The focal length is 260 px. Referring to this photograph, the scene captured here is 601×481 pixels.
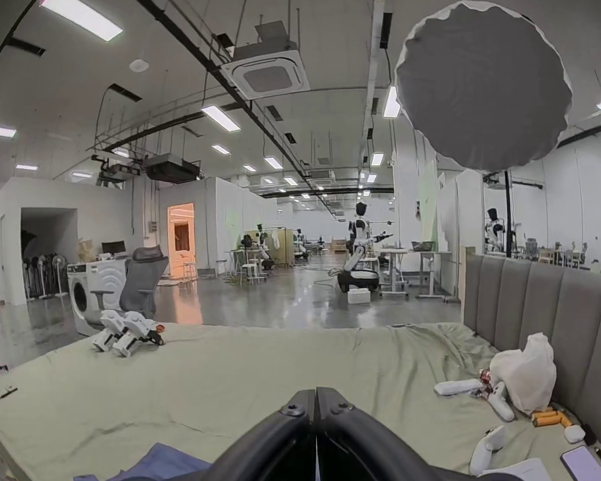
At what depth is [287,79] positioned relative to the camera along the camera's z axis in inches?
130.72

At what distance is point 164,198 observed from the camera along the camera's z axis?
754.1cm

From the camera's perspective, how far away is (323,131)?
782.8cm

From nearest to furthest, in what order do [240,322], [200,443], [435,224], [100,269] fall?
[200,443], [100,269], [240,322], [435,224]

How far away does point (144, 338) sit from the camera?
102.5 cm

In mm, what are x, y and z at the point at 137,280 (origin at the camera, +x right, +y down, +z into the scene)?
(-1554, 324, 2110)

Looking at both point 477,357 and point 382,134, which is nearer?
point 477,357

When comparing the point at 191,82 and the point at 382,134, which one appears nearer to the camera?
the point at 191,82

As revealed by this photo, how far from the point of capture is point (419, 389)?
0.581 meters

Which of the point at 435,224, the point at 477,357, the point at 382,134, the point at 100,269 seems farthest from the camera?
the point at 382,134

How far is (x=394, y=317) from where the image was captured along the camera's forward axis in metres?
2.724

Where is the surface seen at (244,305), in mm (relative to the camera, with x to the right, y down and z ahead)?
(-878, 972, 3799)

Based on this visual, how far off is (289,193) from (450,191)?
509.9 centimetres

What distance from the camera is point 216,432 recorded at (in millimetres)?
454

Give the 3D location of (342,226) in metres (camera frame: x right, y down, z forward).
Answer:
(1.219, -0.412, 7.528)

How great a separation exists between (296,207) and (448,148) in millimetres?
6914

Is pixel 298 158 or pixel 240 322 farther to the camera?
pixel 298 158

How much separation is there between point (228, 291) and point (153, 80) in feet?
18.298

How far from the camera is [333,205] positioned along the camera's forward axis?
298.56 inches

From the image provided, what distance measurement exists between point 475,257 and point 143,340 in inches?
62.68

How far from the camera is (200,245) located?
725.4cm

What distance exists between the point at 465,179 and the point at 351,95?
16.010 feet

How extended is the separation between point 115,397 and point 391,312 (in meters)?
3.008
